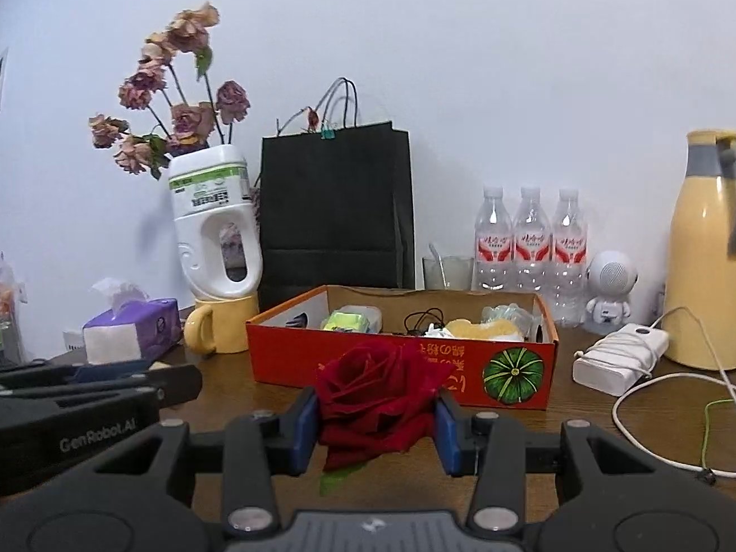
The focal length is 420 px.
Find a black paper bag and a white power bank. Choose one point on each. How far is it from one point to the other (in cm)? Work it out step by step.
Black paper bag: pixel (334, 206), depth ~ 66.1 cm
White power bank: pixel (618, 355), depth ~ 41.2 cm
Offset across the image ~ 40.1 cm
Depth offset = 66.1 - 41.2 = 24.9 cm
Distance = sqrt(offset across the image**2 + depth offset**2) = sqrt(40.1**2 + 24.9**2) = 47.2 cm
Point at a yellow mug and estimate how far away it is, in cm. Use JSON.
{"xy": [220, 325], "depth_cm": 55.1}
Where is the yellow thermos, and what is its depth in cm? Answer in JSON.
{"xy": [712, 252], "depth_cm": 39.1}
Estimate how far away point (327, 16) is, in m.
0.689
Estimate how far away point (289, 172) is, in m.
0.679
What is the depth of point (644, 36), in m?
0.515
